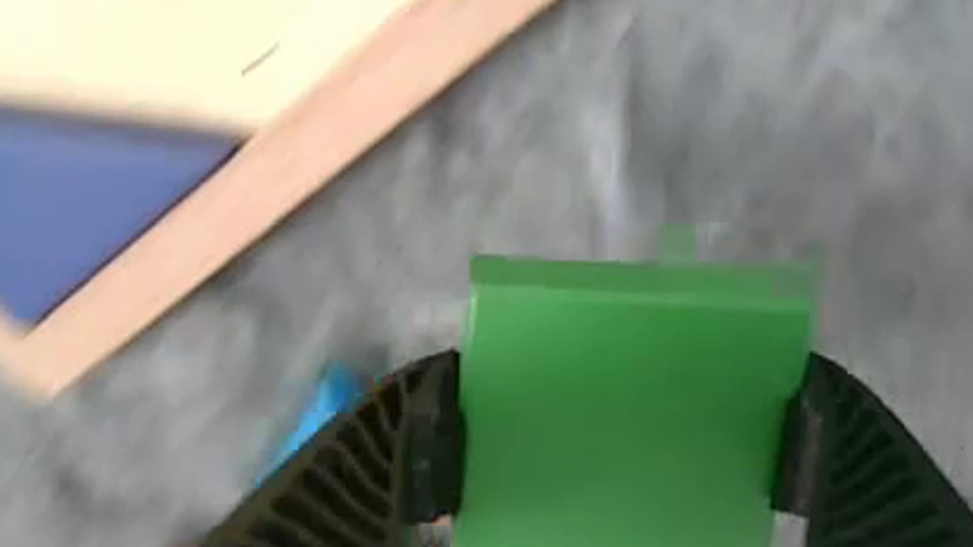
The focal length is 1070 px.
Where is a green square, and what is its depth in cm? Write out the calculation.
Pixel: (621, 406)
Opposite edges: (463, 408), (782, 423)
Size in the image = √((782 - 463)² + (423 - 408)²) = 319 px
True size ≈ 3.6 cm
Distance = focal length × true size / size in the image = 1070 × 3.6 / 319 = 12.1 cm
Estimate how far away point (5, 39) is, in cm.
14.4
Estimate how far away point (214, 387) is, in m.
0.17
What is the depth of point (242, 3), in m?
0.14
